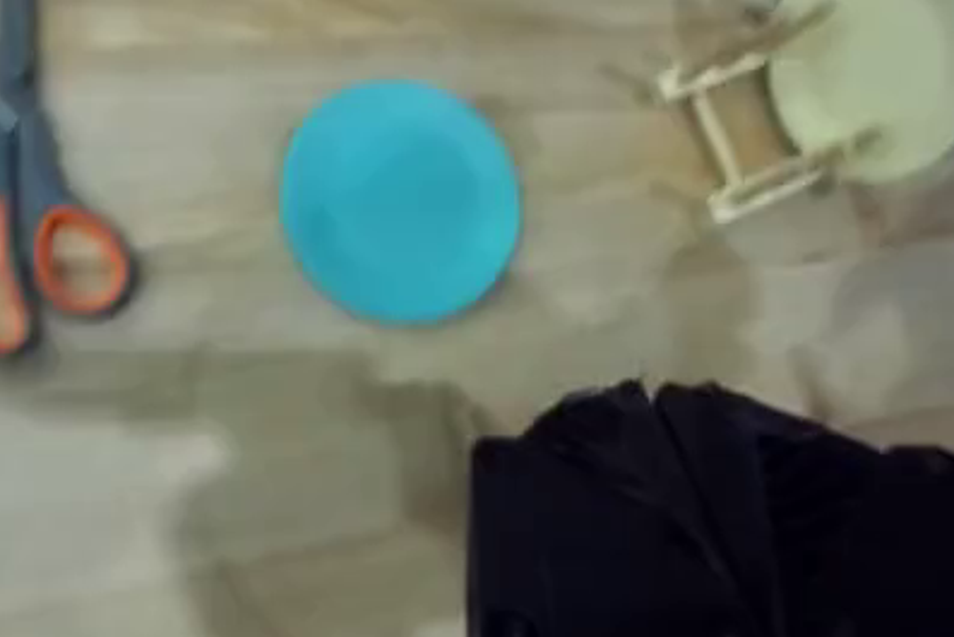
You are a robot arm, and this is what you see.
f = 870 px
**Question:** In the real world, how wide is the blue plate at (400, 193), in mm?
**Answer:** 114 mm

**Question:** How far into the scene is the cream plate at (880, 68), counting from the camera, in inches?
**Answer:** 16.4 in

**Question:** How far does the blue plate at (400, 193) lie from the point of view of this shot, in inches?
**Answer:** 16.3 in

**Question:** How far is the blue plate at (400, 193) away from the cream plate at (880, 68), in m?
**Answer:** 0.237 m

